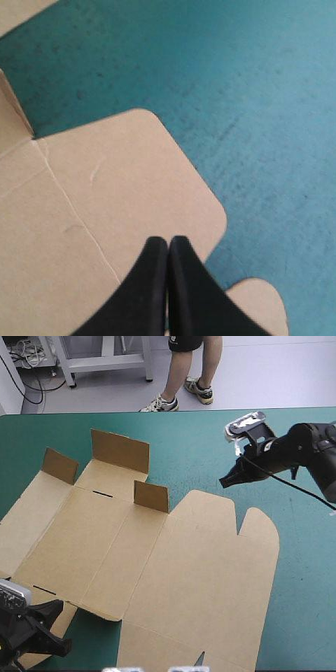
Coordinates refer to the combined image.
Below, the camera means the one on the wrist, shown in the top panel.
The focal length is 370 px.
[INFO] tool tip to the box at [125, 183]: 0.191 metres.
